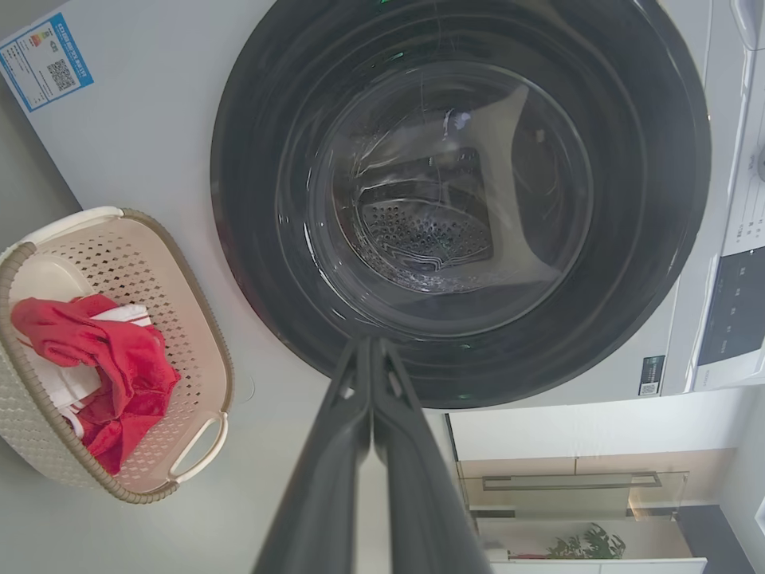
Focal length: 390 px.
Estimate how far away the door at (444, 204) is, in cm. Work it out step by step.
Physical span ≈ 44.6 cm
Edge pixels: (213, 204), (705, 204)
Apparent span = 705 - 213 = 492 px
Depth = focal length × physical span / apparent span = 390 × 44.6 / 492 = 35.4 cm
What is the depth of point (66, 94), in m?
0.387
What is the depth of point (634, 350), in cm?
42.7
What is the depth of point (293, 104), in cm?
34.2
